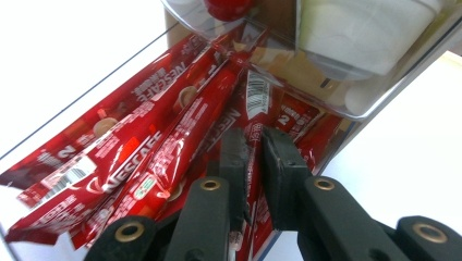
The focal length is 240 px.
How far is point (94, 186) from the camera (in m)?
0.11
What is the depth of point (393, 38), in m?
0.08
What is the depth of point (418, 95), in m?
0.27
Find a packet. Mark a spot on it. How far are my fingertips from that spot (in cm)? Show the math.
Where the fingertips would meet: pixel (249, 144), depth ≈ 11.2 cm
Packet: pixel (149, 82), depth ≈ 14.3 cm
Forward = object depth - fingertip depth = 14.3 - 11.2 = 3.1 cm
Right of the fingertips ≈ -5.7 cm
Down from the fingertips ≈ -3.6 cm
Total distance = √(forward² + right² + down²) = √(3.1² + (-5.7)² + (-3.6)²) = 7.4 cm
